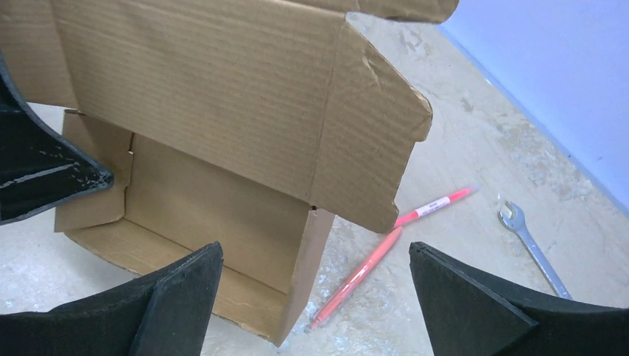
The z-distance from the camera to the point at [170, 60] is 16 centimetres.
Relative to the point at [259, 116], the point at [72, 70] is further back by 4 centimetres.
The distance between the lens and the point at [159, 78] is 16 centimetres.
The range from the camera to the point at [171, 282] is 10 centimetres.
